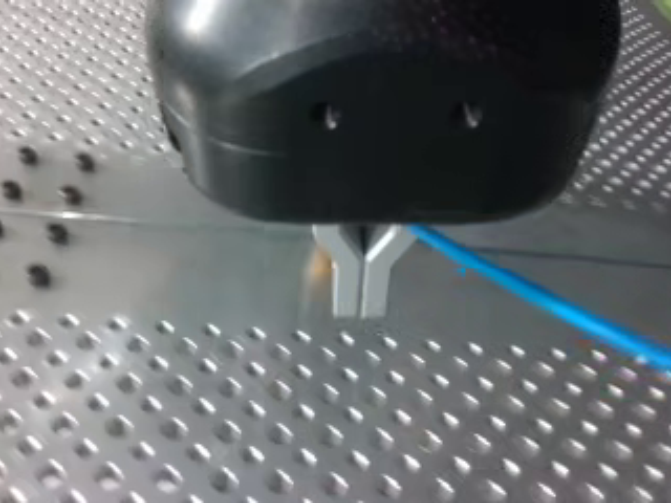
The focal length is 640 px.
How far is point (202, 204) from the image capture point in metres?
0.343

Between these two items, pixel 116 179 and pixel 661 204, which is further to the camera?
pixel 661 204

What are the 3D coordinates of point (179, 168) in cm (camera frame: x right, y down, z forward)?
(-9.0, -4.7, 36.4)

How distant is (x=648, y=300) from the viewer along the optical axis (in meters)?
0.340

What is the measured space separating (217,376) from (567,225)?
0.230m

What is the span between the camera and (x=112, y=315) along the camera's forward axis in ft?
0.907

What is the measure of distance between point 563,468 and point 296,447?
0.348 feet

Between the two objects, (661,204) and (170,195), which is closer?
(170,195)

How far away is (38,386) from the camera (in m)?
0.244

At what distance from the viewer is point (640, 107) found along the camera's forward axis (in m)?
0.515

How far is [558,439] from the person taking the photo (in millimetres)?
265

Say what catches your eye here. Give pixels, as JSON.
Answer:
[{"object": "cable", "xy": [586, 323]}]

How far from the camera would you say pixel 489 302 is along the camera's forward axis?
0.320 meters

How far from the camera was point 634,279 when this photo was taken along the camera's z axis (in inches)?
13.82

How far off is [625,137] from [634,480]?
0.967ft

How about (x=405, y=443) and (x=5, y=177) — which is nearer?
(x=405, y=443)

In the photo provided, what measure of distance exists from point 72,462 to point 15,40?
34.1 centimetres

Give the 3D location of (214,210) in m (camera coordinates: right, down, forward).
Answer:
(-0.065, -0.022, 0.341)
